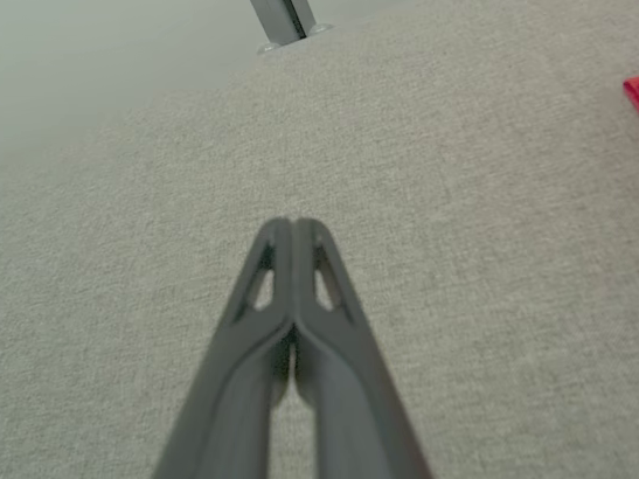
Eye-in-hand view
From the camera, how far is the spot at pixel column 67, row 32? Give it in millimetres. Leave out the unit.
692

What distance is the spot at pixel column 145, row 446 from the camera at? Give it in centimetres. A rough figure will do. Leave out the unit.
21

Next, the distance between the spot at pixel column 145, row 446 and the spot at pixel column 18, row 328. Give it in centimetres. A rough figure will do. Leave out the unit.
12

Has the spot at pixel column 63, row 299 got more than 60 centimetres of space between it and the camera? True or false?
False

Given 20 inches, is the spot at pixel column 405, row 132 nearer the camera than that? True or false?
True

